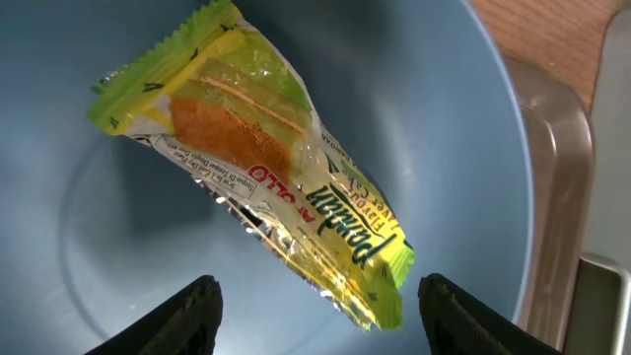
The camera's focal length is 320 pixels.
Operator: Horizontal alignment with the snack wrapper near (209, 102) requires moving which way, left or right? Reply in plain English.
Robot: With the gripper as reference, the snack wrapper sits to the left.
Operator: Up-down offset from the TCP line to the snack wrapper, per the wrist camera? Reply in plain English.
Robot: Aligning the fingers with the snack wrapper, as seen in the wrist camera, takes a vertical move of 0.050 m up.
Operator: how much further does the gripper need to advance to be level with the snack wrapper
Reply in plain English.
Robot: Looking down the gripper's axis, the fingertips are behind the snack wrapper by 0.029 m.
